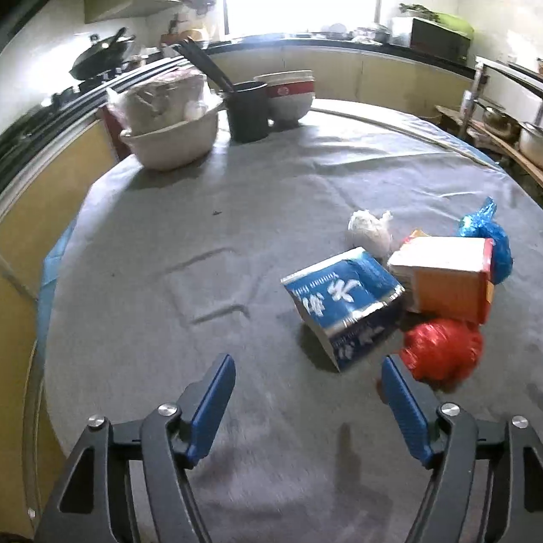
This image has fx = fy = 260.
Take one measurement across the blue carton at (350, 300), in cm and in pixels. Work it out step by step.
Real size ~ 7.5 cm
Edges: (323, 261), (379, 341)
Size in pixels = sqrt((379 - 323)**2 + (341 - 261)**2) = 98 px
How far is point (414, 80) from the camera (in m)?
1.050
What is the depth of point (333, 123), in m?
0.448
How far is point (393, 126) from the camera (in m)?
0.456
